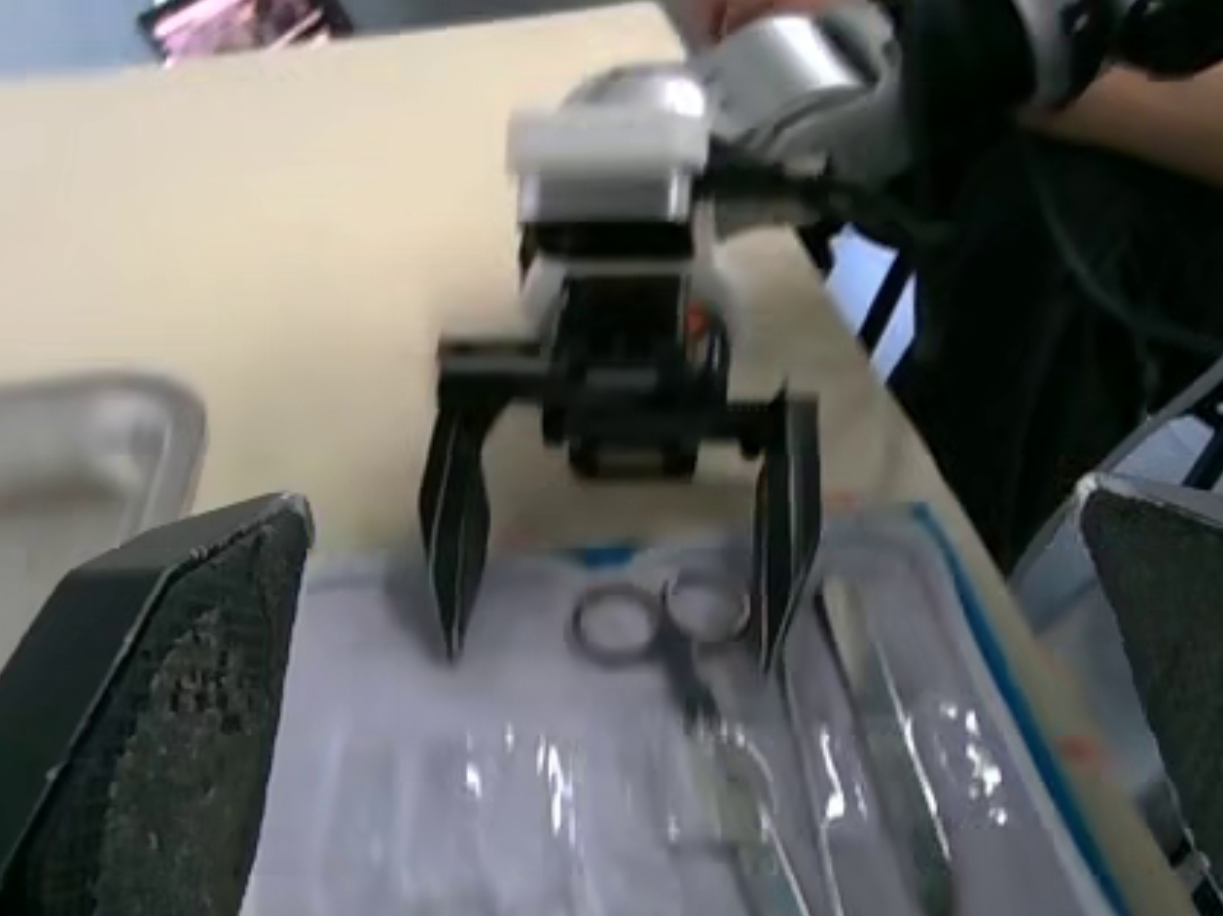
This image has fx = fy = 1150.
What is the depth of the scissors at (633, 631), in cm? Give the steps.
Real size ≈ 3.4 cm
Opposite edges: (572, 614), (704, 652)
Size in the image = sqrt((704 - 572)^2 + (652 - 614)^2) = 137 px
Distance = focal length * real size / size in the image = 1150 * 3.4 / 137 = 28.5 cm
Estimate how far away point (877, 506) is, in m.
0.31
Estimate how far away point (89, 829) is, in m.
0.06
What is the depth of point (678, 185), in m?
0.27
